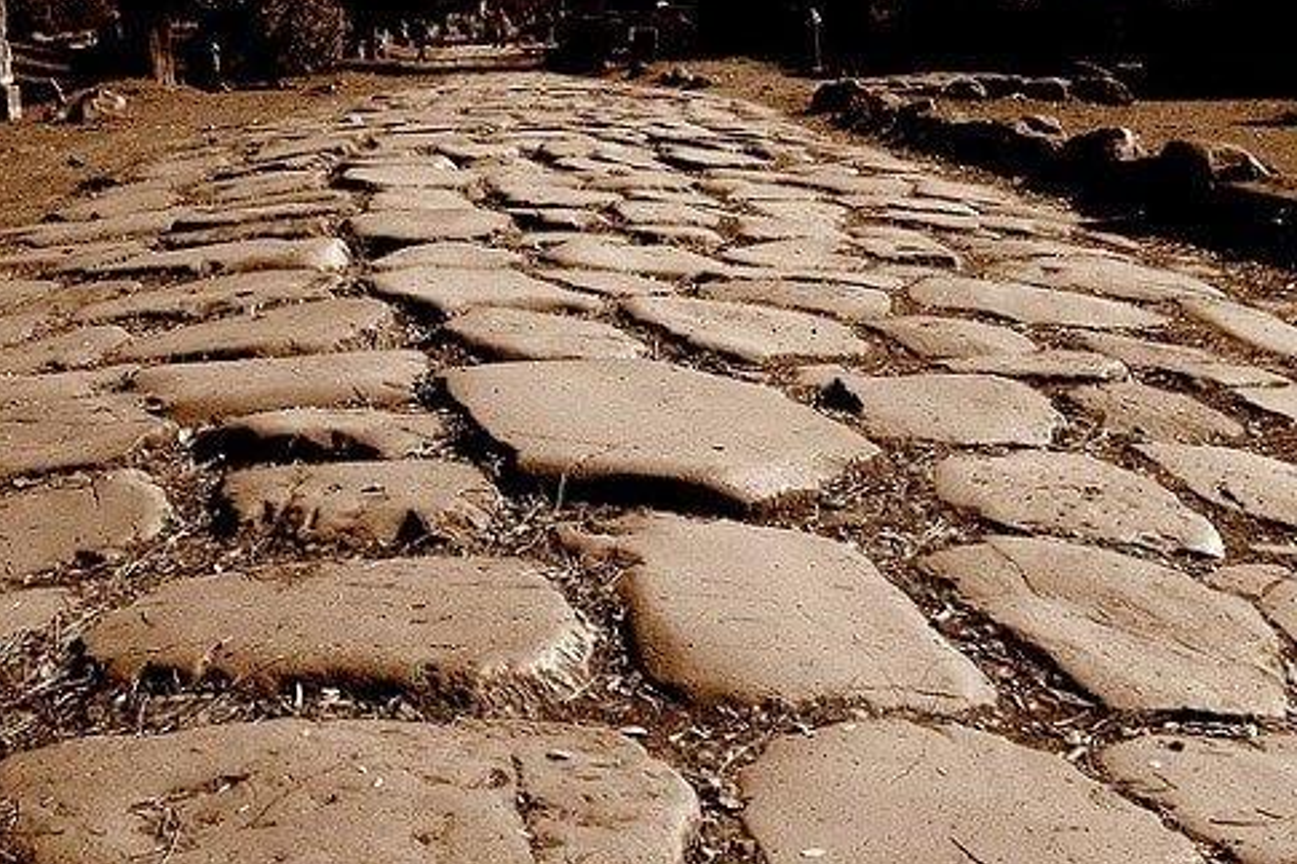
Query: What's the range from the camera to the large paving stone located at (357, 838)? Report lengths in feet.
Result: 7.2 feet
